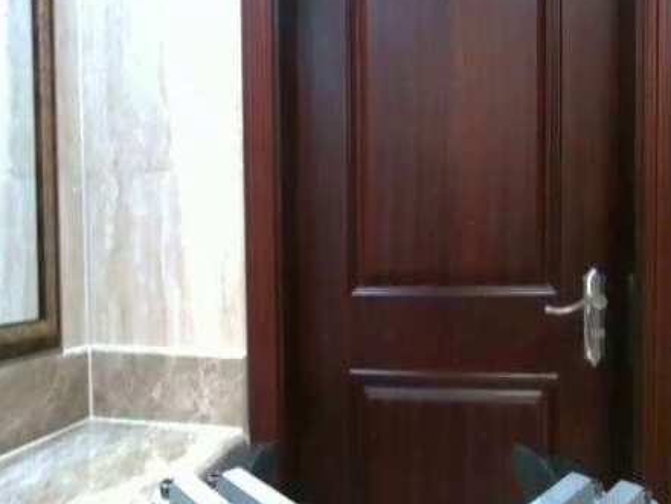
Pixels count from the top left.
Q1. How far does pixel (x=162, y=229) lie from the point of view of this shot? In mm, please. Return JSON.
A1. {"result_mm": 1104}

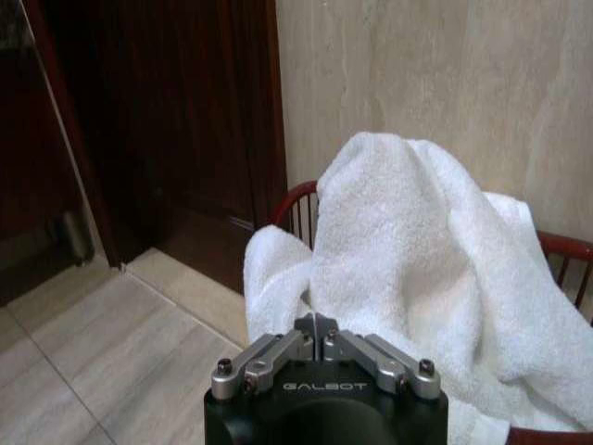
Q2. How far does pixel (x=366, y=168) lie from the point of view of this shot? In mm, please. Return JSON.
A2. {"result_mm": 237}

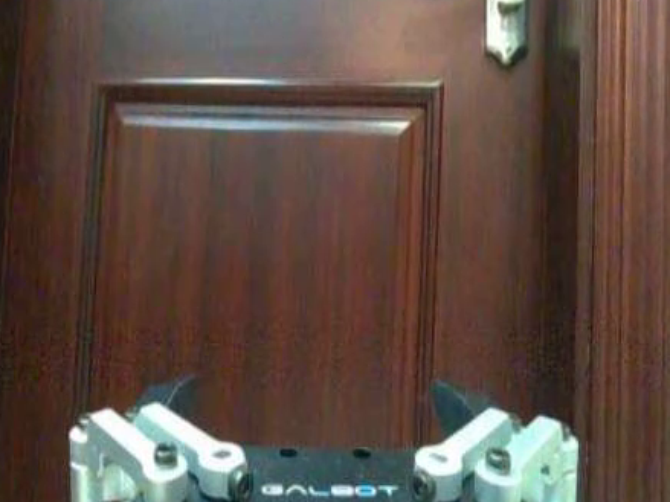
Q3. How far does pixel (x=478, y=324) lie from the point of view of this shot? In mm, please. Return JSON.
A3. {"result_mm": 576}

